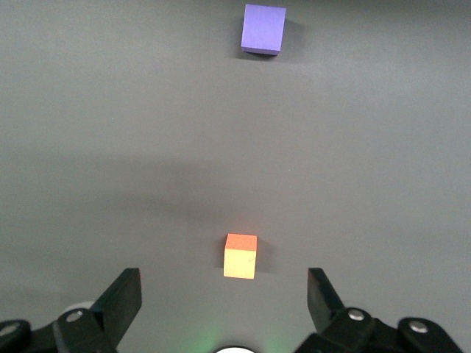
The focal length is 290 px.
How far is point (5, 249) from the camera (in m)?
0.649
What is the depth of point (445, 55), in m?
0.474
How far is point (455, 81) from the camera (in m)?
0.484
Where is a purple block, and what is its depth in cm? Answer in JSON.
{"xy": [263, 21], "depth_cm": 42.7}
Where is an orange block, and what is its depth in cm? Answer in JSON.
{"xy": [241, 245], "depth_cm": 55.7}
